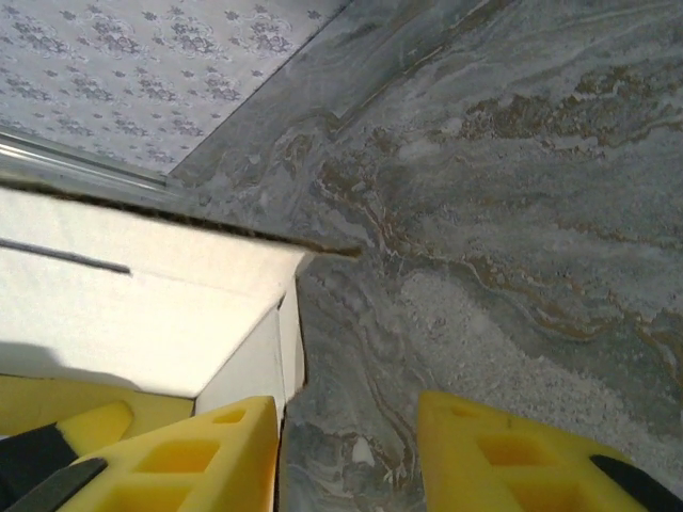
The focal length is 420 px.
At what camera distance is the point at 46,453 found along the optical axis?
0.22 meters

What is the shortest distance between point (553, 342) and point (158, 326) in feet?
0.61

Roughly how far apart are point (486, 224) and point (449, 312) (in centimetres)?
5.8

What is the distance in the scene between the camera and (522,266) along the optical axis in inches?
9.05

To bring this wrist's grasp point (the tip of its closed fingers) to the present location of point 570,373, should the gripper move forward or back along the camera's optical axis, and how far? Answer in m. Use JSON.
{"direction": "forward", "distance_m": 0.108}

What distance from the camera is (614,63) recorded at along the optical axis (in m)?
0.21

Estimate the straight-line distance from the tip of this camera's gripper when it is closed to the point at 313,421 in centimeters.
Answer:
26.4

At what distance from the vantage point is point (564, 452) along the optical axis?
6.4 centimetres

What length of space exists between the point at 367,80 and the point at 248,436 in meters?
0.35

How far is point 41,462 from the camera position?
0.711ft

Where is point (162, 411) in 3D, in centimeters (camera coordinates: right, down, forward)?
(-11.3, 9.7, 25.9)

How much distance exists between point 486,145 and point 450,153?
2.7 centimetres

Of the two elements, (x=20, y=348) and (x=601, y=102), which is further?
(x=601, y=102)

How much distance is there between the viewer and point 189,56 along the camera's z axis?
49.4cm

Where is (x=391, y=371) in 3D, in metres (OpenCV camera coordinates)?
(0.033, 0.079, 0.286)

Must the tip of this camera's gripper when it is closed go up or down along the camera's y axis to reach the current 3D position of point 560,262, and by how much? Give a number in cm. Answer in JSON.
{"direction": "up", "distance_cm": 3.2}

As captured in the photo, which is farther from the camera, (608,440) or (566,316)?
(566,316)

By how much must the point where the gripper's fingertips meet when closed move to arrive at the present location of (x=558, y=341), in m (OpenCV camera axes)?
(0.107, 0.007, 0.115)

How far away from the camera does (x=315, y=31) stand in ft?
1.50

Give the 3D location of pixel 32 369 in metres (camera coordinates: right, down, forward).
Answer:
(-0.167, 0.061, 0.222)

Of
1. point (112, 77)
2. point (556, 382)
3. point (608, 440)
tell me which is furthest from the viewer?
point (112, 77)

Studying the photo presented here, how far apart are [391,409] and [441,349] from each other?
57 mm

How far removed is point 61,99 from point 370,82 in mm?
466

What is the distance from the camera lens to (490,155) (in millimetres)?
259

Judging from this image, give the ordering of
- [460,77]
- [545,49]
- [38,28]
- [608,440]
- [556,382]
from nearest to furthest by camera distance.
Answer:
[608,440] → [556,382] → [545,49] → [460,77] → [38,28]

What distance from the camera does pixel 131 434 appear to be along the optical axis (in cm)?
24.9
